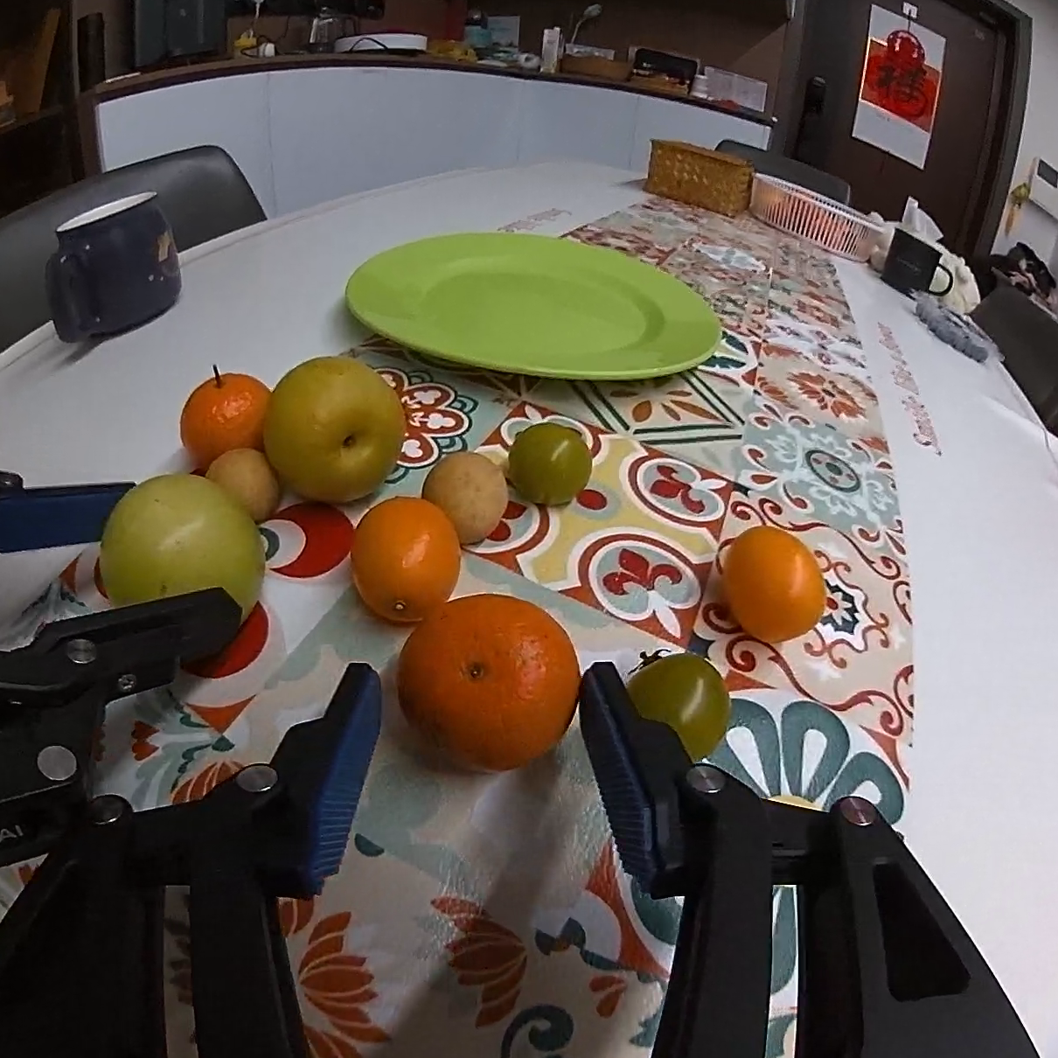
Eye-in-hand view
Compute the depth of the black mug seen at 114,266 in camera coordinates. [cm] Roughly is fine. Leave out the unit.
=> 26
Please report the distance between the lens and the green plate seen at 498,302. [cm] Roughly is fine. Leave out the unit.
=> 31
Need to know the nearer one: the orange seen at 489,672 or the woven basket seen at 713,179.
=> orange
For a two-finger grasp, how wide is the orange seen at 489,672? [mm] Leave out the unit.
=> 39
